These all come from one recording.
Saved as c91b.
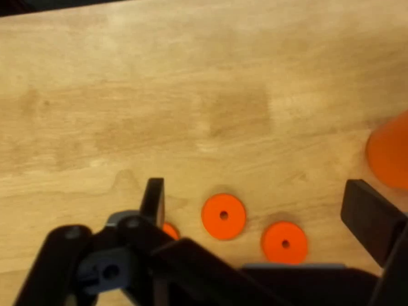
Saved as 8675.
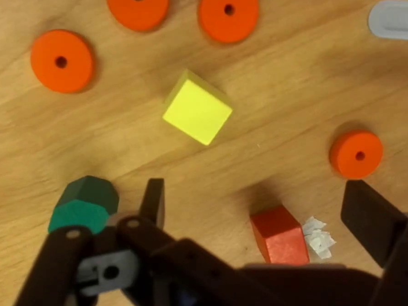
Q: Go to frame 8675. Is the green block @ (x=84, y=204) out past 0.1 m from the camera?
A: yes
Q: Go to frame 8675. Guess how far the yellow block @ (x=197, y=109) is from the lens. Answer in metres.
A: That's 0.199 m.
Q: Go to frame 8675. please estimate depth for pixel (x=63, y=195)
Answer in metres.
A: About 0.211 m.
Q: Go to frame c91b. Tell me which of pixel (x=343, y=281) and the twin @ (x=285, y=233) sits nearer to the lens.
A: Pixel (x=343, y=281) is closer to the camera.
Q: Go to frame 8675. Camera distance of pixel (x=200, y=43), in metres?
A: Estimated at 0.216 m.
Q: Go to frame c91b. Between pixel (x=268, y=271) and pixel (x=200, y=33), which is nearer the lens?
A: It looks like pixel (x=268, y=271) is nearer.
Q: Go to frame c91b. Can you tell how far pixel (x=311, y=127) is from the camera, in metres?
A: It's 0.301 m away.
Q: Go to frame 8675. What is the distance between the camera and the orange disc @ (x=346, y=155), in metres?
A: Estimated at 0.248 m.
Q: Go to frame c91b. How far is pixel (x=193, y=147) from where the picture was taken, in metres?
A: Depth: 0.295 m.
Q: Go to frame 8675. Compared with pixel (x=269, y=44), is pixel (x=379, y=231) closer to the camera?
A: yes
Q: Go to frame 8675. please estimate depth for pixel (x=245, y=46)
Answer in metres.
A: The depth is 0.222 m.
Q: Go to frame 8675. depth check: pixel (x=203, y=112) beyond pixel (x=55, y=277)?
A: yes
